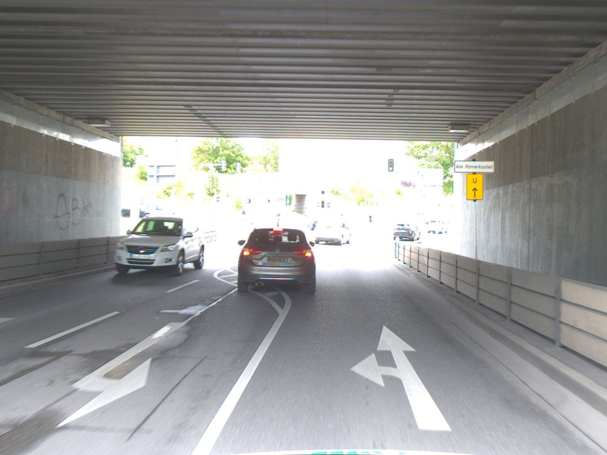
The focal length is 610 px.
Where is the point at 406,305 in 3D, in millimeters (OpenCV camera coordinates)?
(2072, 1485, 12242)

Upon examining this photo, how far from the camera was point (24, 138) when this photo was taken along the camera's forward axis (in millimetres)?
18621

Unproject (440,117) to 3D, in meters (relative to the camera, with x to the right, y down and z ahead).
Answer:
(4.57, -3.49, 20.22)

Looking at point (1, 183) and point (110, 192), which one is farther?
point (110, 192)

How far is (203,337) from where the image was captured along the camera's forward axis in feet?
27.9

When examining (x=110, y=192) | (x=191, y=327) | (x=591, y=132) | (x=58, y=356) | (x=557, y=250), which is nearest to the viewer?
(x=58, y=356)

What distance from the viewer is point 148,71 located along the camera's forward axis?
14987mm

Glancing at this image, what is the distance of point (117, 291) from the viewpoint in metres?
13.7

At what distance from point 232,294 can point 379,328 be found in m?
4.92

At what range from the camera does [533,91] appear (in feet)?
52.4

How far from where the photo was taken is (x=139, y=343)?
792 centimetres

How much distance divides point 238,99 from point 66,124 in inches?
291

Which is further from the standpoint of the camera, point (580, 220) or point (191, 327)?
point (580, 220)

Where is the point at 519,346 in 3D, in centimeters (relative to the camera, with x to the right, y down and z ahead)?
(276, 145, 775)

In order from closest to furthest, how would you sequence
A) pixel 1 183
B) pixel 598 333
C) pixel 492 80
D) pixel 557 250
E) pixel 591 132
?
pixel 598 333, pixel 591 132, pixel 557 250, pixel 492 80, pixel 1 183

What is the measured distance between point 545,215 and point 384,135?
10410mm

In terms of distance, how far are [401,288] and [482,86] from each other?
17.6 feet

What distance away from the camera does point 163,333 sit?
28.3 ft

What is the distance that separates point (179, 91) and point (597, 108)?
35.1 feet

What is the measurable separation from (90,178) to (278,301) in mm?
13805

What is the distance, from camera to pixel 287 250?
13054 millimetres

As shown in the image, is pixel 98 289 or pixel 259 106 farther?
pixel 259 106

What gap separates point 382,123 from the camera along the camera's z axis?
2167 cm
